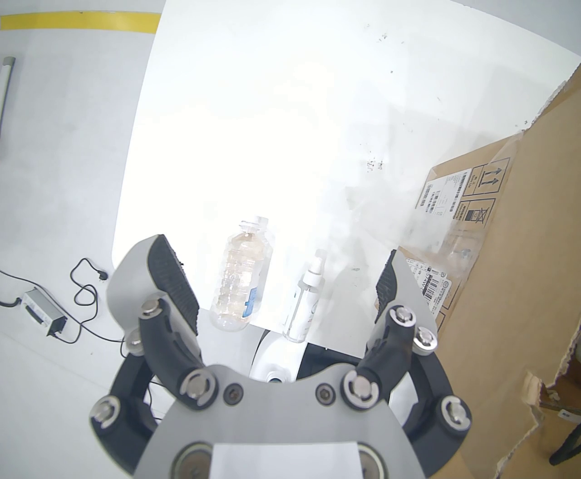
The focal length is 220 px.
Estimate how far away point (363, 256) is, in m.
0.351
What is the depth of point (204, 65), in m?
0.337
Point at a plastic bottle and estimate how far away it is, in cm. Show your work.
Pixel: (305, 300)
Edge pixels: (292, 341), (319, 257)
Apparent span = √((319 − 292)² + (341 − 257)²) = 88 px
Actual span ≈ 14.0 cm
Depth = focal length × actual span / apparent span = 220 × 14.0 / 88 = 35.0 cm
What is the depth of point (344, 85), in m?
0.318
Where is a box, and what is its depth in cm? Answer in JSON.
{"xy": [505, 240], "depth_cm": 13.7}
